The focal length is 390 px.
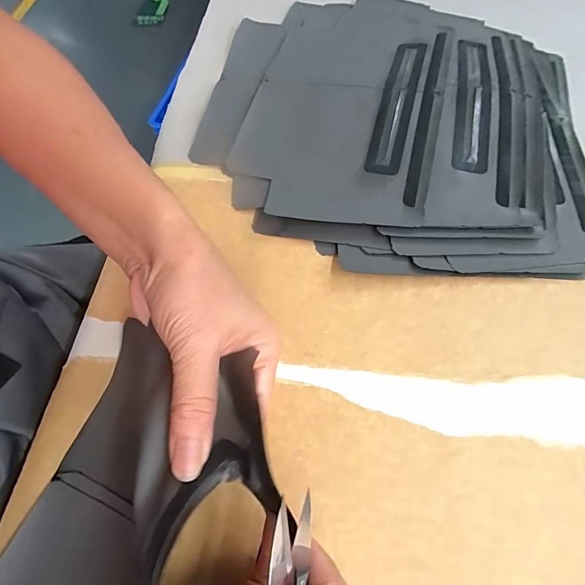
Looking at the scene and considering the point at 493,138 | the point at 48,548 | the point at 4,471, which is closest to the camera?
the point at 48,548

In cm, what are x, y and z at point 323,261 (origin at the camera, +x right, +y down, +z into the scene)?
(2.4, -2.5, 29.6)

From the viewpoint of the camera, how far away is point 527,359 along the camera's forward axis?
25.6 centimetres

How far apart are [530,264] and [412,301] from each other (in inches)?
3.54

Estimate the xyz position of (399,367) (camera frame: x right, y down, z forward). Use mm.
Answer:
(71, 49, 260)

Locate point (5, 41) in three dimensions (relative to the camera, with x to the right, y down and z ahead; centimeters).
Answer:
(-18.3, -16.1, 23.7)

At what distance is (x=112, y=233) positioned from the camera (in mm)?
231

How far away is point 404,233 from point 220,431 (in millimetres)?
187

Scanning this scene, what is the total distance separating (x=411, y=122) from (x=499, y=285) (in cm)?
15.2

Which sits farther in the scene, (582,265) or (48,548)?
(582,265)

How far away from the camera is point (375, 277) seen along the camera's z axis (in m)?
0.285

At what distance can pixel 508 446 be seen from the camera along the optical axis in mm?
237

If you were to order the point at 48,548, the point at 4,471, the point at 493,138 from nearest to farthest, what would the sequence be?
the point at 48,548
the point at 4,471
the point at 493,138

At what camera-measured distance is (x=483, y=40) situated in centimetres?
36.7

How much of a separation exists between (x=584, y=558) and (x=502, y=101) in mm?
319

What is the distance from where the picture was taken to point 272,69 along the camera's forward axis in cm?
36.6

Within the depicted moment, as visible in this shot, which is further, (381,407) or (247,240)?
(247,240)

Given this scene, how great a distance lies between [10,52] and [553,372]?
15.85 inches

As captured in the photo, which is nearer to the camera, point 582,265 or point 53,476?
point 53,476

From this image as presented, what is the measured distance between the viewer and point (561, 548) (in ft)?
0.712

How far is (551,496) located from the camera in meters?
0.226

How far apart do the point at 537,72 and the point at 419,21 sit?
132 millimetres

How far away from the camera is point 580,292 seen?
272 millimetres
